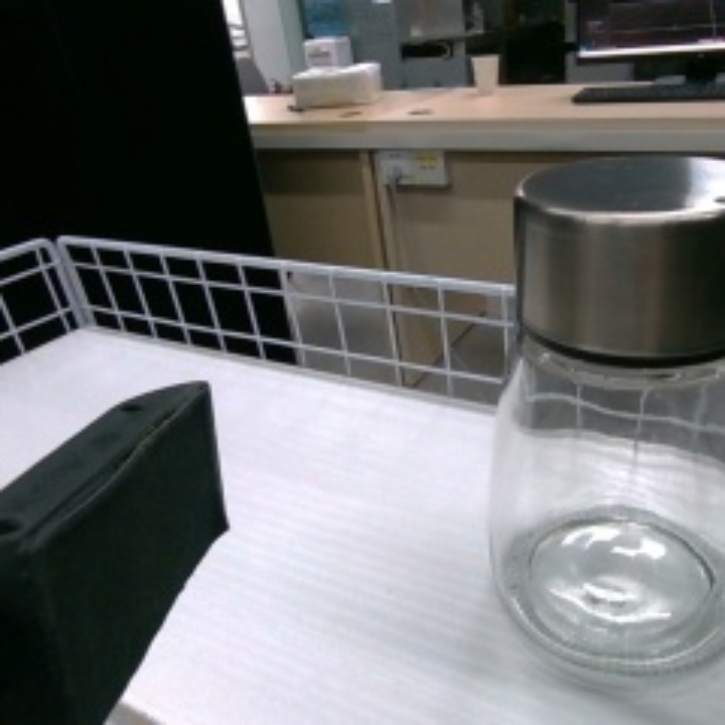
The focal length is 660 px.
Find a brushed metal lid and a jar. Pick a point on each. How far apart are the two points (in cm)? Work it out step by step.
Brushed metal lid: at (647, 234), depth: about 10.8 cm
Jar: at (635, 415), depth: about 12.5 cm
Gap across the image: about 3.1 cm
Depth gap = 12.5 - 10.8 = 1.7 cm
Distance = sqrt(gap across the image^2 + depth gap^2) = sqrt(3.1^2 + 1.7^2) = 3.5 cm
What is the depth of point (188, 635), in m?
0.17
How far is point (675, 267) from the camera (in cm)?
11.0
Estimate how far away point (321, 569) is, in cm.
18.9
